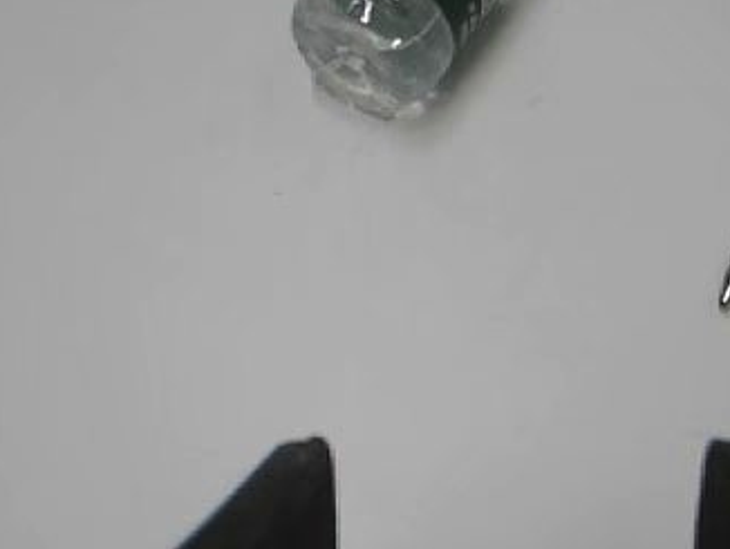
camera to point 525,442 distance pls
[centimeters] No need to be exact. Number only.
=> 35
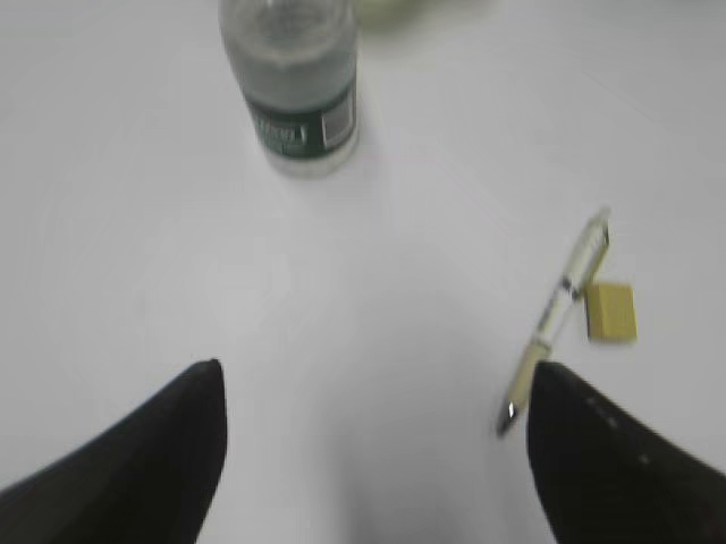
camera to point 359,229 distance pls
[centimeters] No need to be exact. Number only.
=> 32
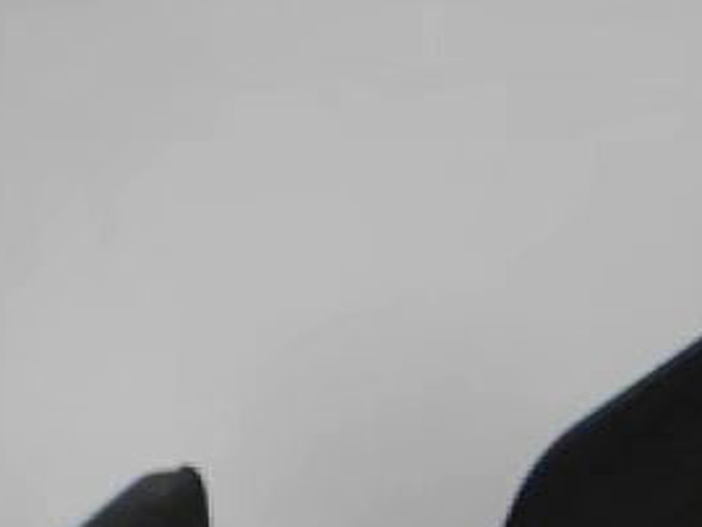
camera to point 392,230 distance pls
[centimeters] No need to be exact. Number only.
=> 35
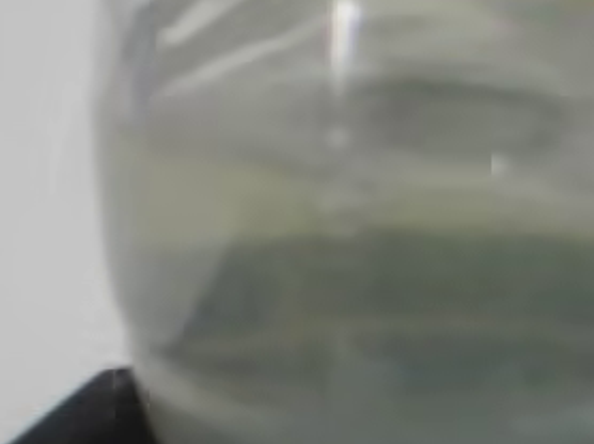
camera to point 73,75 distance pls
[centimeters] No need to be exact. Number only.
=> 30
